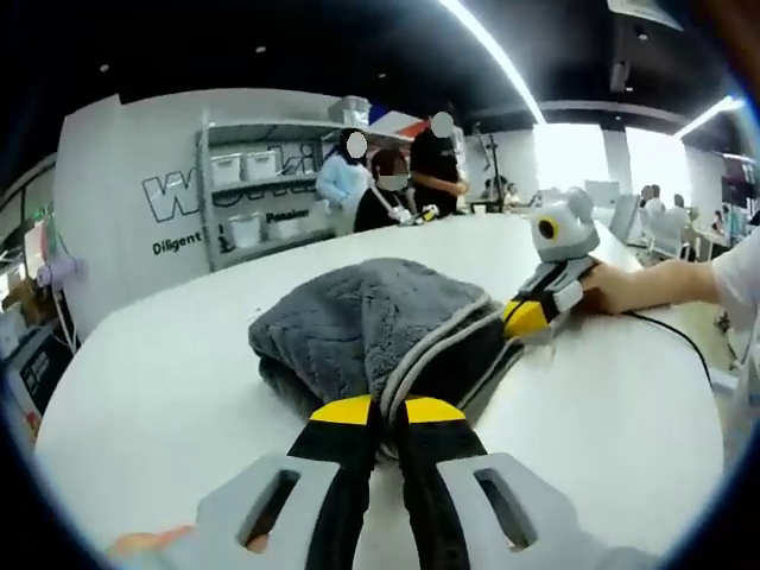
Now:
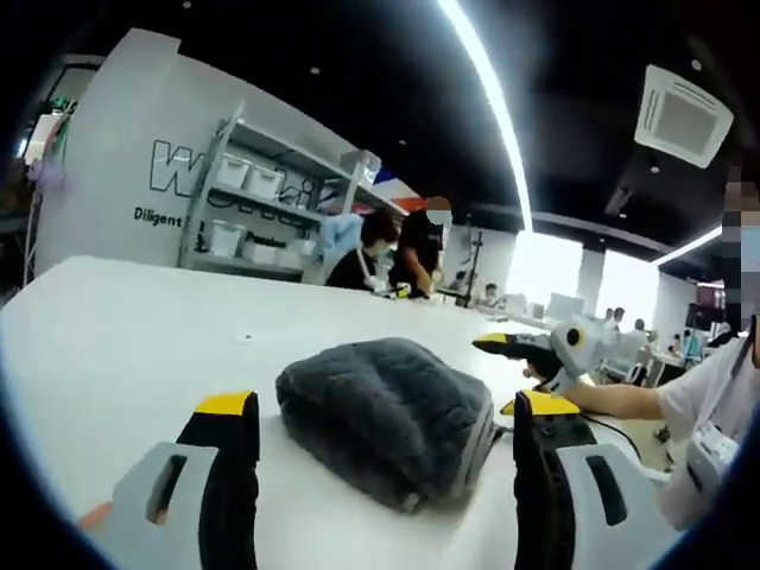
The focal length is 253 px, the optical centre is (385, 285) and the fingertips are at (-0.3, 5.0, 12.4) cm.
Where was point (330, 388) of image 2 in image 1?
[272, 339]
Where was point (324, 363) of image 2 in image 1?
[271, 313]
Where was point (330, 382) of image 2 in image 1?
[271, 333]
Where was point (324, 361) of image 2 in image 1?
[274, 311]
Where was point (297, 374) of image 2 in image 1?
[252, 332]
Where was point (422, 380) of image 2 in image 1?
[363, 308]
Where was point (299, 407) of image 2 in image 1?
[267, 364]
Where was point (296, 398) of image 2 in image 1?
[262, 356]
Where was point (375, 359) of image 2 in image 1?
[322, 294]
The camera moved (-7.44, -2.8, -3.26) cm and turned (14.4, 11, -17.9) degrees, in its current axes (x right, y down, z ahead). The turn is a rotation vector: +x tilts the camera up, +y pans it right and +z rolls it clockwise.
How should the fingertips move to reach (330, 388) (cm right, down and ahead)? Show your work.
Match in image 1: (272, 339)
Lens distortion: small
Corrected for the turn = (272, 339) rotated by (-14.4, -11, 17.9) degrees = (171, 366)
Parallax in x = 171 - 330 = -159 px
Pixels from centre = 171 - 385 = -214 px
Depth = (focal length * move right - pixels from centre * move ahead) / parallax = (253 * (-7.44) - (-214) * (-3.26)) / (-159) = (-1882.32 - 697.64) / (-159) = -2579.96 / (-159) = 16.2 cm
Right of the camera ~ -3.8 cm
Down from the camera ~ 7.2 cm
From the fingertips = (right, down, depth) - fingertips = (-3.8, 7.2, 16.2) - (-0.3, 5.0, 12.4) = (-3.5, 2.2, 3.8) cm
Between the fingers? no
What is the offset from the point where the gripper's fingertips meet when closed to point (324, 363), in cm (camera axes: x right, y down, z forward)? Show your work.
Match in image 1: (271, 313)
Lens distortion: small
Corrected for the turn = (271, 313) rotated by (-14.4, -11, 17.9) degrees = (185, 335)
Parallax in x = 185 - 324 = -139 px
Pixels from centre = 185 - 385 = -200 px
Depth = (focal length * move right - pixels from centre * move ahead) / parallax = (253 * (-7.44) - (-200) * (-3.26)) / (-139) = (-1882.32 - 652) / (-139) = -2534.32 / (-139) = 18.2 cm
Right of the camera ~ -4.6 cm
Down from the camera ~ 6.0 cm
From the fingertips = (right, down, depth) - fingertips = (-4.6, 6.0, 18.2) - (-0.3, 5.0, 12.4) = (-4.3, 1.0, 5.8) cm
Between the fingers? no
